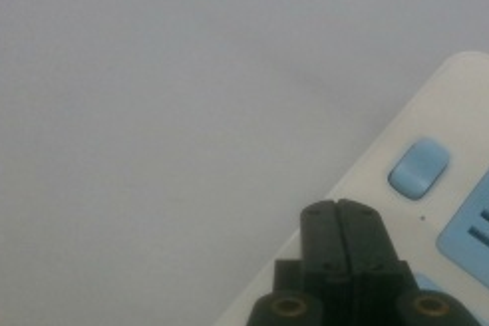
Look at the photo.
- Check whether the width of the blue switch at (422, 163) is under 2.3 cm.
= Yes.
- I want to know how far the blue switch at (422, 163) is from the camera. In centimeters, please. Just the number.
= 12.6
